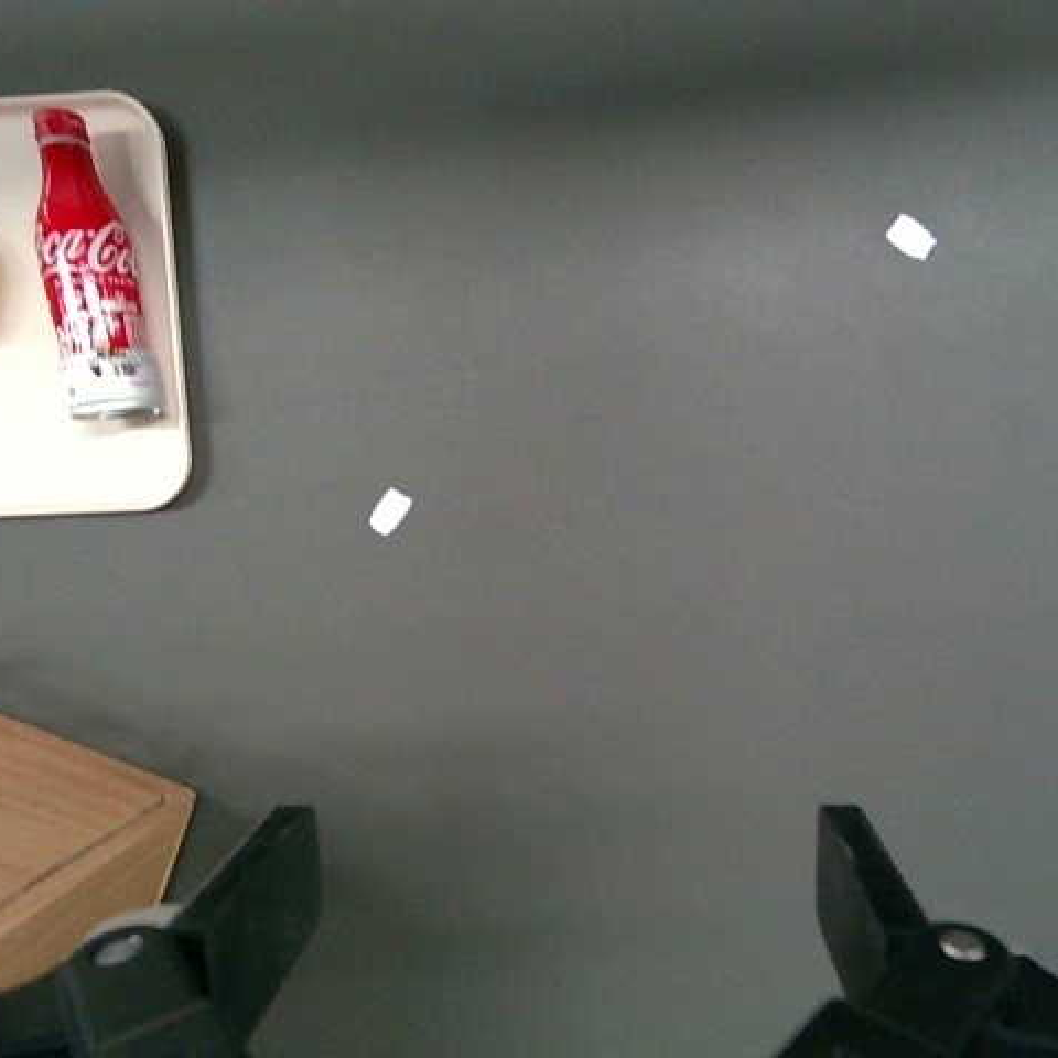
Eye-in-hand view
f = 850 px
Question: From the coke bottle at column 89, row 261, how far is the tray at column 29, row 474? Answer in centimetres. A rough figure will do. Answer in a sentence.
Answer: Going straight from the coke bottle at column 89, row 261 to the tray at column 29, row 474 covers 16 centimetres.

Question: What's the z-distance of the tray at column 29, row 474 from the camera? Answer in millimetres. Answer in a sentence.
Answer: Looking through the camera, the tray at column 29, row 474 is about 566 millimetres away.

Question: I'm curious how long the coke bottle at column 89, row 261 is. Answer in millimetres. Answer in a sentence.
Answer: The estimated length of the coke bottle at column 89, row 261 is 189 millimetres.

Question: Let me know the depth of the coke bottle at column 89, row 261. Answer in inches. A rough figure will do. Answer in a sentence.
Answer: The coke bottle at column 89, row 261 has a depth from the camera of 20 inches.

